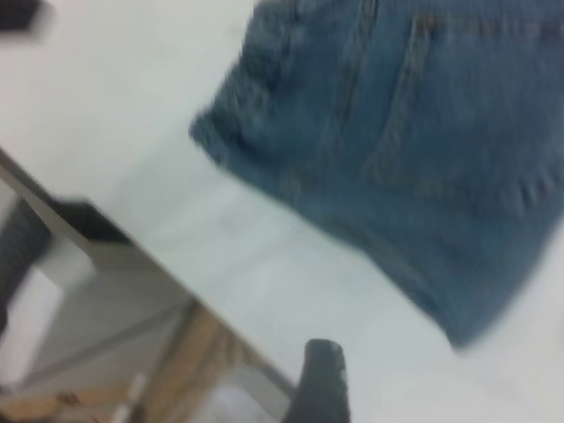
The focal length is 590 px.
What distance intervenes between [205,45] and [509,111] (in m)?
0.266

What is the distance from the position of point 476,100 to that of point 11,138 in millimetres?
502

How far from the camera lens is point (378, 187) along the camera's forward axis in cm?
41.3

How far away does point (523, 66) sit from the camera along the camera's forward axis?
0.376 metres

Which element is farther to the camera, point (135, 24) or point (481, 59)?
point (135, 24)

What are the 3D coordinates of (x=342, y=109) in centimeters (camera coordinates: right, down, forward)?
(4.4, -7.4, 43.3)

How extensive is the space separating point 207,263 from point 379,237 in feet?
0.515

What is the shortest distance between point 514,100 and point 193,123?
0.256 metres

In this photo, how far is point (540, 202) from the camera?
36.6 centimetres

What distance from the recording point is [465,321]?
15.07 inches

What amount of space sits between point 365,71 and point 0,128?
1.462 feet

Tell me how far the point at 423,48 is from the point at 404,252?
140 millimetres

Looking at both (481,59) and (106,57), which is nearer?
(481,59)

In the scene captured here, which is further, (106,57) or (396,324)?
(106,57)

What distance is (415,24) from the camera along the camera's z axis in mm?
415

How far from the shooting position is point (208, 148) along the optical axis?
48.5 cm

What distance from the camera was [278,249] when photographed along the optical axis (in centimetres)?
46.3

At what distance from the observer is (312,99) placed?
44.8cm

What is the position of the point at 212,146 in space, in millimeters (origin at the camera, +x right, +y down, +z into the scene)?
(-57, -53, 483)

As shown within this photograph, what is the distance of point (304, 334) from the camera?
0.446 m

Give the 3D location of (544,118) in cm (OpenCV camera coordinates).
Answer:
(16.0, -5.7, 36.8)
